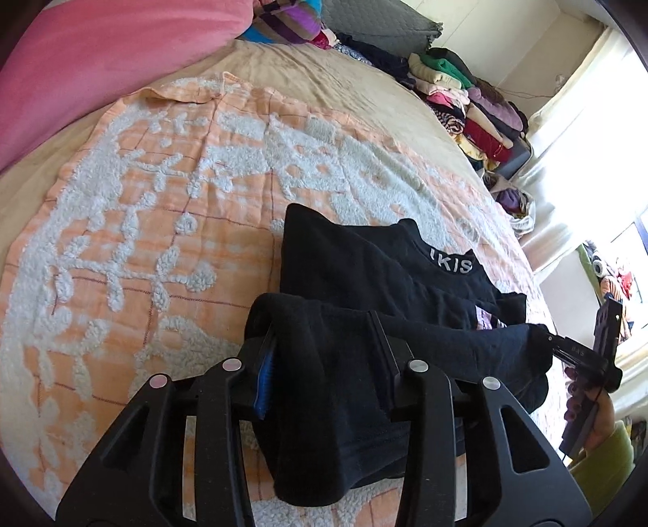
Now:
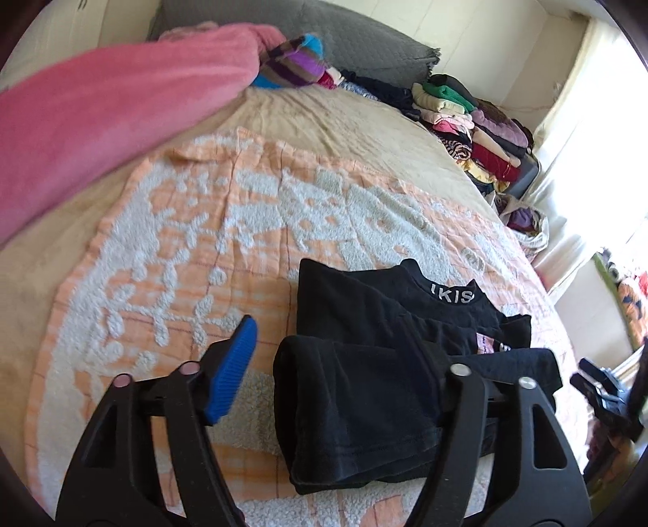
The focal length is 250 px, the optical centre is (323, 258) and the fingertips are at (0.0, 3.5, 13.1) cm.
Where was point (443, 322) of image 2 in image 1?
[443, 291]
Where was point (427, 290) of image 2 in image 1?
[427, 255]
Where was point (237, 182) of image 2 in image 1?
[219, 123]
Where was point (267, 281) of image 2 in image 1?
[246, 231]
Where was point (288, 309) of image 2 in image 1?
[271, 265]
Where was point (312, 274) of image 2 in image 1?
[302, 223]
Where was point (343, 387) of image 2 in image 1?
[333, 361]
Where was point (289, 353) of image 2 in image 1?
[266, 316]
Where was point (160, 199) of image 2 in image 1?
[130, 140]
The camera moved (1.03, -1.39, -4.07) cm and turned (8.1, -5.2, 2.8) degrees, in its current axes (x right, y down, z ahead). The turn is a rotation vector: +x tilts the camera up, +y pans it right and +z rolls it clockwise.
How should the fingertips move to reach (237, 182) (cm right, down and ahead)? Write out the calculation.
Same point in image 1: (219, 123)
Lens distortion: too large to triangulate
Depth by eye ≈ 32.5 cm
Right of the camera ≈ -12.0 cm
Down from the camera ≈ -10.7 cm
From the fingertips = (right, down, depth) − fingertips = (-12.0, -10.7, 32.5) − (0.0, 3.5, 13.1) = (-12.0, -14.2, 19.4) cm
Between the fingers? no
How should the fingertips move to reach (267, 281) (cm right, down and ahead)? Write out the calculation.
Same point in image 1: (246, 231)
Lens distortion: too large to triangulate
Depth by eye ≈ 24.0 cm
Right of the camera = (x − centre x) × depth ÷ focal length = (267 − 323) × 24.0 ÷ 250 = -5.4 cm
Down from the camera = (y − centre y) × depth ÷ focal length = (281 − 258) × 24.0 ÷ 250 = 2.2 cm
From the fingertips = (right, down, depth) − fingertips = (-5.4, 2.2, 24.0) − (0.0, 3.5, 13.1) = (-5.4, -1.3, 10.9) cm
Between the fingers? no
